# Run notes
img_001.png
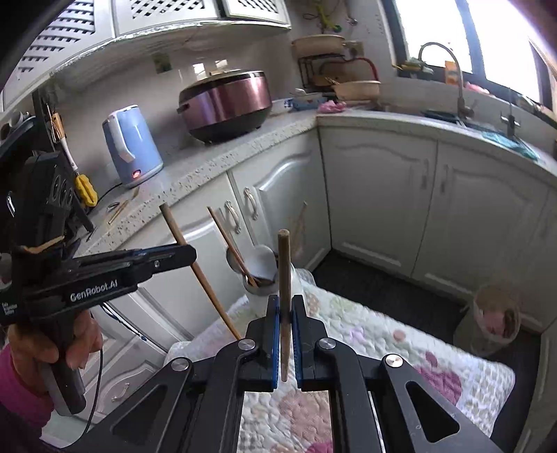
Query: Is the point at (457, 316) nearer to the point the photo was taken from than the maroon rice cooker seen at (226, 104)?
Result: nope
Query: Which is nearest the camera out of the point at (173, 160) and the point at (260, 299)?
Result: the point at (260, 299)
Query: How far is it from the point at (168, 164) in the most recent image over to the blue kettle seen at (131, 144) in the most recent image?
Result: 16.6 cm
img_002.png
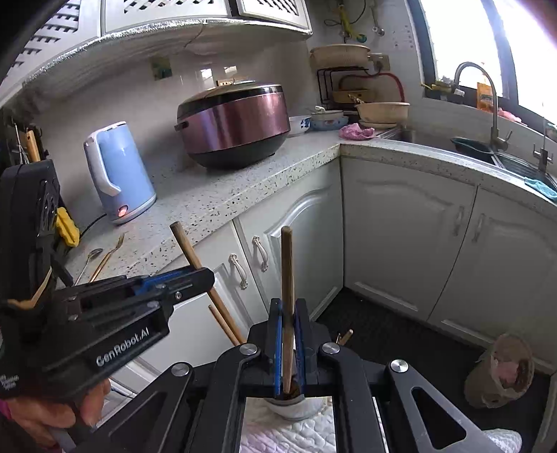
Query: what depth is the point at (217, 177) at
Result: 56.4 cm
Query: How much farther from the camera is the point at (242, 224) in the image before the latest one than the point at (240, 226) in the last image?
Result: 15.9 cm
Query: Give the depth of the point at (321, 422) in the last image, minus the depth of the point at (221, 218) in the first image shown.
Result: -31.7 cm
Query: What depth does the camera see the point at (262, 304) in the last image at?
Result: 59.9 cm
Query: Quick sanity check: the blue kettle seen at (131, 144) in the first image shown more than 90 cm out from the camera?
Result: nope
